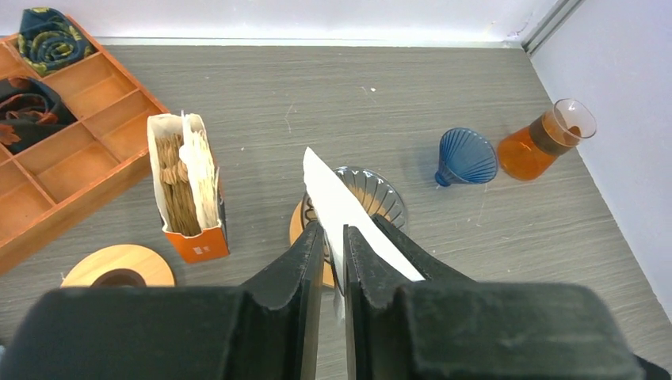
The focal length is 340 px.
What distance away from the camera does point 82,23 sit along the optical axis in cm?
53.3

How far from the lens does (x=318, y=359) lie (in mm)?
421

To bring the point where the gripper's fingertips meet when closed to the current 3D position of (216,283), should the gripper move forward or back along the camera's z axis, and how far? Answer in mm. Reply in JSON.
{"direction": "forward", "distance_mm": 283}

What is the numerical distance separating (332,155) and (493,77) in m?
0.41

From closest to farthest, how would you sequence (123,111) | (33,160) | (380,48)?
(33,160), (123,111), (380,48)

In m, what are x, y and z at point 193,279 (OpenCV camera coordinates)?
(-0.179, 0.110, 0.429)

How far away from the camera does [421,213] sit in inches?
21.11

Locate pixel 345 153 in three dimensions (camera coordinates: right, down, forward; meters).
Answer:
(0.016, -0.063, 0.554)

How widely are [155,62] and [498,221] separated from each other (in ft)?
2.02

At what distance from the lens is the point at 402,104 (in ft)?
2.04

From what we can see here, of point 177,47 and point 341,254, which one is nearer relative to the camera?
point 341,254

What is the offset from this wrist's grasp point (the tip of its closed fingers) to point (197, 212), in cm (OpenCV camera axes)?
(-14.0, 0.3, 20.2)

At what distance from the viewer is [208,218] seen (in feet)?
1.16

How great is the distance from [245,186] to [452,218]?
0.32 m

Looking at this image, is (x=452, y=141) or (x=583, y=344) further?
(x=452, y=141)

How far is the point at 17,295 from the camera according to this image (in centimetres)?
38.3

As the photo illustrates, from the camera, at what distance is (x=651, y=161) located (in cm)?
59.2

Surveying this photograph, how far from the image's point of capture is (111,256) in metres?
0.40

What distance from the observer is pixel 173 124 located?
0.38 metres

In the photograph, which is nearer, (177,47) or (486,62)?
(177,47)

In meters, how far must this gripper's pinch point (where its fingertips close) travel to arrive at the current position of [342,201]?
0.02

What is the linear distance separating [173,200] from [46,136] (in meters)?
0.20

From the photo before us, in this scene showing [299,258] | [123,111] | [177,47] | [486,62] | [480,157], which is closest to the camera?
[299,258]

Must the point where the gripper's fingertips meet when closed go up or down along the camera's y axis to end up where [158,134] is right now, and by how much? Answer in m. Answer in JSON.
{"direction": "up", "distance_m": 0.081}

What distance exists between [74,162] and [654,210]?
92.1 cm

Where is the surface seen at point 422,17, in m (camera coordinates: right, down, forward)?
(0.171, -0.345, 0.670)

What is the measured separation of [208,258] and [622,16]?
808mm
